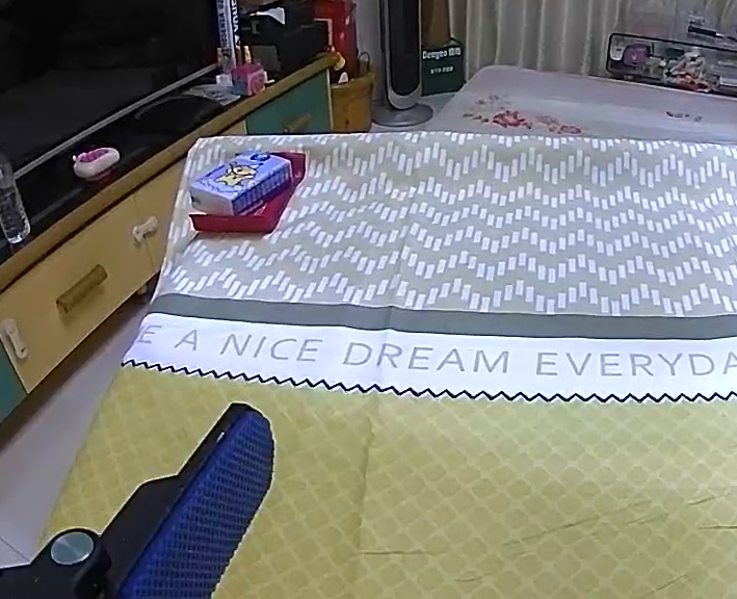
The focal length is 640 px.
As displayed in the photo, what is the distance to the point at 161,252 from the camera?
1.633m

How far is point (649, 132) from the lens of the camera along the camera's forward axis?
1.907 metres

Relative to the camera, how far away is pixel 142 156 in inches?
60.87

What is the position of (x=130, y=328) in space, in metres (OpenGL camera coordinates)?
(-0.629, -0.084, -1.596)

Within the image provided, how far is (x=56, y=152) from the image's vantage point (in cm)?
155.5

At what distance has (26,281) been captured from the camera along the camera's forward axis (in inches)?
49.63

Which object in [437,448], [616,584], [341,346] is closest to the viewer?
[616,584]

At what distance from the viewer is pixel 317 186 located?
1.803 feet

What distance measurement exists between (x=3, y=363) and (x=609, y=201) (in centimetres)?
126.5

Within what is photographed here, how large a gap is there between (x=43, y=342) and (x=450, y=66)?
210.3cm

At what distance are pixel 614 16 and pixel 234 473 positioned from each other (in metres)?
3.009

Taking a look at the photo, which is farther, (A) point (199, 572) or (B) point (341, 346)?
(B) point (341, 346)

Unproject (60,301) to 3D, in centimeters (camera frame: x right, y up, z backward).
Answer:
(-71.9, -1.9, -135.9)

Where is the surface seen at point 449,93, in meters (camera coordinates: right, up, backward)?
(0.332, 0.889, -2.647)

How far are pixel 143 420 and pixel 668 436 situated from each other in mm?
285

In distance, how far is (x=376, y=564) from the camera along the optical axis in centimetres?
26.4

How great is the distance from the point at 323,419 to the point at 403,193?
0.249 m

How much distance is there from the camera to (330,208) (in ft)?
1.700

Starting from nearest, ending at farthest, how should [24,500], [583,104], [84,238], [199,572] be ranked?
1. [199,572]
2. [24,500]
3. [84,238]
4. [583,104]

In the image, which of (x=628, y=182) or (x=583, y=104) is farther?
(x=583, y=104)

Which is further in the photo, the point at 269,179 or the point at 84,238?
the point at 84,238

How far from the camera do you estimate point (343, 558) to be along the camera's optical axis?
0.269 meters

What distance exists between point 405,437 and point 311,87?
6.600 feet
